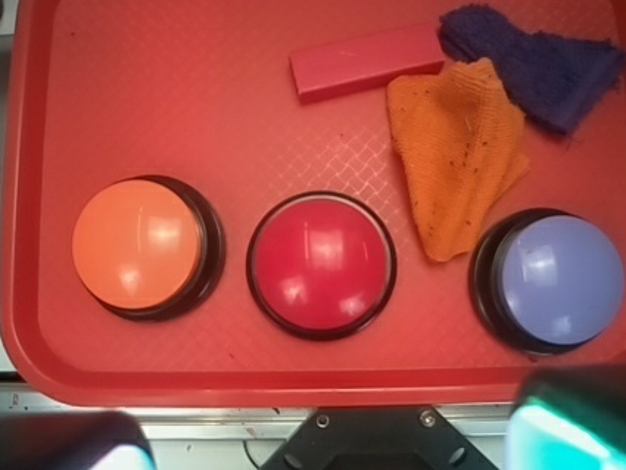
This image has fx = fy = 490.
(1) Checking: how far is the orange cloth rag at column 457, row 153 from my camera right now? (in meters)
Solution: 0.256
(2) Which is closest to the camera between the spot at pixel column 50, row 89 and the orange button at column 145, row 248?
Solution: orange button at column 145, row 248
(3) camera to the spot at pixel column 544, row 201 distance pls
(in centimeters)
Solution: 29.7
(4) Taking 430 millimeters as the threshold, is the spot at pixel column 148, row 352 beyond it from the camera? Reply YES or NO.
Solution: NO
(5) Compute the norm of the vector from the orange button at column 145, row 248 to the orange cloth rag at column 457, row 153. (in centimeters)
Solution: 17.6
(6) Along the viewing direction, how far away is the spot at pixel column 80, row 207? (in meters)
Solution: 0.306
